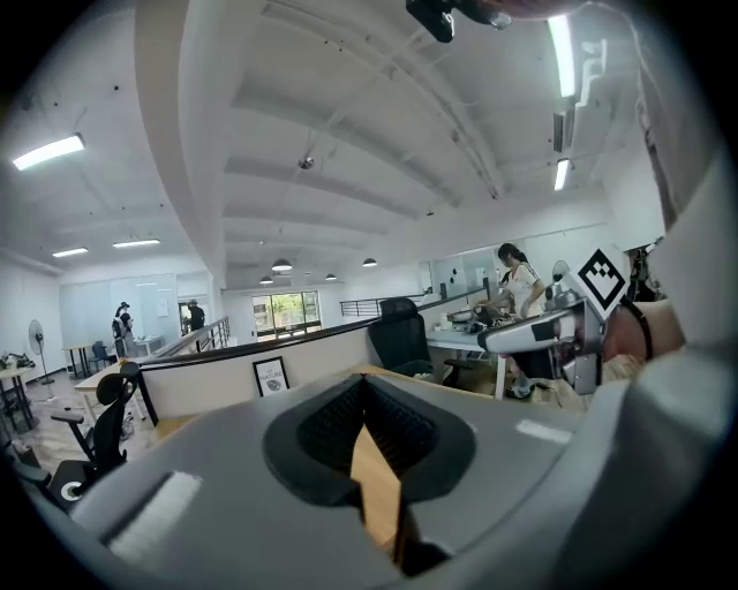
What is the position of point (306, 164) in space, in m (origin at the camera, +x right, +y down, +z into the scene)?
(-0.702, -1.571, 1.762)

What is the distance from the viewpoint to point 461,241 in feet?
16.215

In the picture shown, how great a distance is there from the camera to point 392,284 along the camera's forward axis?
6.090 metres

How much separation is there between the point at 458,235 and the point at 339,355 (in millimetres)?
5483

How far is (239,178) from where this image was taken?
2.479 meters

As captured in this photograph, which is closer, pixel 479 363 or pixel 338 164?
pixel 479 363

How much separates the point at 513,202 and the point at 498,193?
53.2cm

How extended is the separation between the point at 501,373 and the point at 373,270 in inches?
219.29

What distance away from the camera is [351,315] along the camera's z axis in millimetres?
6096

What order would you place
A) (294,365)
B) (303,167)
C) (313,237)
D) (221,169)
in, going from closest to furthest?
(294,365) < (303,167) < (221,169) < (313,237)

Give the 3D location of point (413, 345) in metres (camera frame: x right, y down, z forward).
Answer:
(0.374, 0.395, 1.265)

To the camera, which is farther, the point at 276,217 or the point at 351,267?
the point at 351,267

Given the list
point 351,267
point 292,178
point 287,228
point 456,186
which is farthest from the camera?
point 351,267

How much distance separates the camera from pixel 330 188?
3.476 metres

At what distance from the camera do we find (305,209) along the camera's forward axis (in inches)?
157.85

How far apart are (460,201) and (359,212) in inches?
124.31

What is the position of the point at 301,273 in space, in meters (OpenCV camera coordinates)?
(-2.366, -0.750, 6.324)

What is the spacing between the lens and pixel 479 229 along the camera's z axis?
4488 millimetres

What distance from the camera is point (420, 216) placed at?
17.514 feet

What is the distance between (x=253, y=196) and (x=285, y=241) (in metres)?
2.032

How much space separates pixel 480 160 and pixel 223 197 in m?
5.135

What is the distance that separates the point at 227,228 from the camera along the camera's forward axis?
3.711 metres

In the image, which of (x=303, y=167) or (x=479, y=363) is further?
(x=479, y=363)
